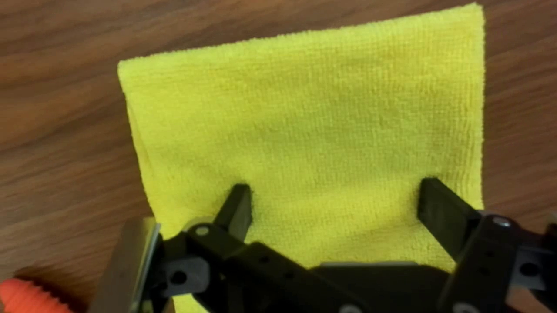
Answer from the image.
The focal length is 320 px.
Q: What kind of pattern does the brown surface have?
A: Wood grain
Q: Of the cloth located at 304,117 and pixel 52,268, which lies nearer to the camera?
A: The cloth located at 304,117 is closer.
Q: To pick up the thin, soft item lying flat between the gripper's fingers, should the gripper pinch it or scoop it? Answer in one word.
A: Pinch
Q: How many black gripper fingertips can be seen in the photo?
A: Two fingertips
